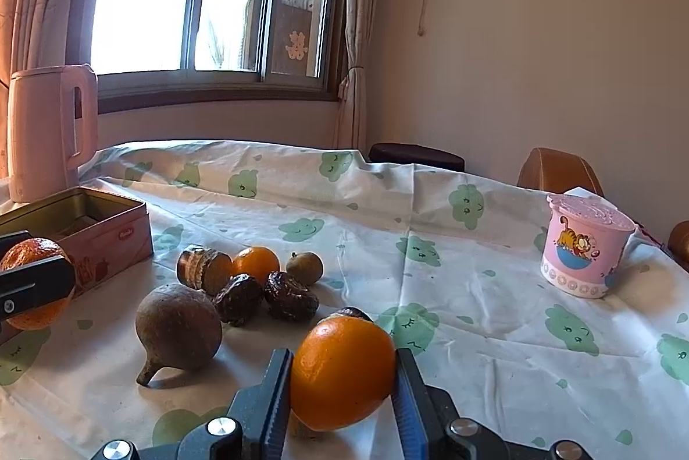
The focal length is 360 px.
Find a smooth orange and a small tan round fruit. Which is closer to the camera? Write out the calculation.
Smooth orange: pixel (342, 375), depth ≈ 10.0 cm
Small tan round fruit: pixel (307, 267), depth ≈ 27.0 cm
Depths: 10.0 < 27.0
Closer: smooth orange
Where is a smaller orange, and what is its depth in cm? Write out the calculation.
Location: (255, 262)
Edge pixels: (234, 257), (278, 270)
Apparent size = √((278 − 234)² + (270 − 257)²) = 46 px
Physical size ≈ 3.3 cm
Depth = focal length × physical size ÷ apparent size = 360 × 3.3 ÷ 46 = 25.8 cm
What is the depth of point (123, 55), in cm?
107.3
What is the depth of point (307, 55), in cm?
209.8
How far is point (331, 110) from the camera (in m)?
2.264
